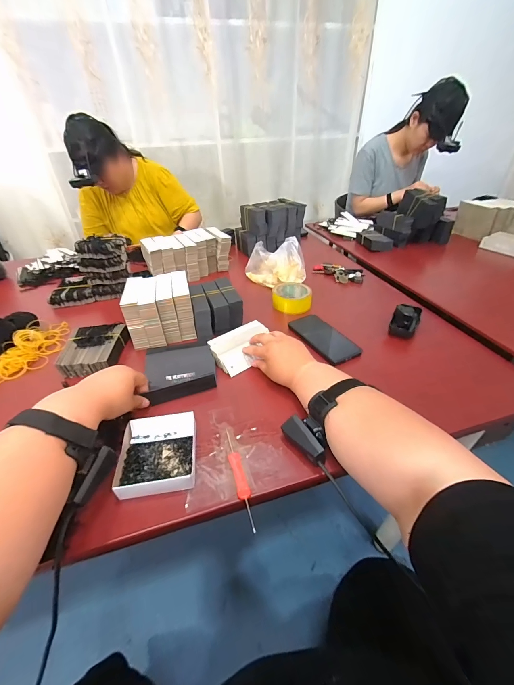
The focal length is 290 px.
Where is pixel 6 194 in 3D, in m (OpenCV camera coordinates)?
(-1.262, -0.748, 1.469)

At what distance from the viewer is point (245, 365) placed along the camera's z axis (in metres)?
0.552

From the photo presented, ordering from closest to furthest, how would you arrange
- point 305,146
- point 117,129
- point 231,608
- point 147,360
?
point 147,360 → point 231,608 → point 117,129 → point 305,146

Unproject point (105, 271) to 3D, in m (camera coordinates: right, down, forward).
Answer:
(-0.404, -0.189, 0.776)

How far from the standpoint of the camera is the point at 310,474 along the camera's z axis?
0.390 meters

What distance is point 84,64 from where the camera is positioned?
128.4 cm

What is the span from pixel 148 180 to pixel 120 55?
0.580 m

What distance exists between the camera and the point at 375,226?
107.5 centimetres

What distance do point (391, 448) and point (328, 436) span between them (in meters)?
0.088

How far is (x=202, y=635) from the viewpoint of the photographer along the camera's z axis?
77.6 centimetres

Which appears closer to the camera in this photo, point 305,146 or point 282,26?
point 282,26

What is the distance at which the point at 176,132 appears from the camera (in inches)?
60.23

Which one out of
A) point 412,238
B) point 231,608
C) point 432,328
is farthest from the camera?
point 412,238

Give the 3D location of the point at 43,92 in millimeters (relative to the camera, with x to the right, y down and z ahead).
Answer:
(-953, -1117, 1300)

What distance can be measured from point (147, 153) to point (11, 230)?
832mm

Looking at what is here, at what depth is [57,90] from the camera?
1.313m

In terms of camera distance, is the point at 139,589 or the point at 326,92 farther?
the point at 326,92

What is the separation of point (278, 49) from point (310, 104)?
28.5cm

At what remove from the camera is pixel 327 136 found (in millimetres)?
1662

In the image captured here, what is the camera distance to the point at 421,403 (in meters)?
0.636

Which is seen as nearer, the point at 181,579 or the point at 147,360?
the point at 147,360

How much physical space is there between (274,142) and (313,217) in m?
0.501

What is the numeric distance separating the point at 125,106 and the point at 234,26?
60.6 centimetres
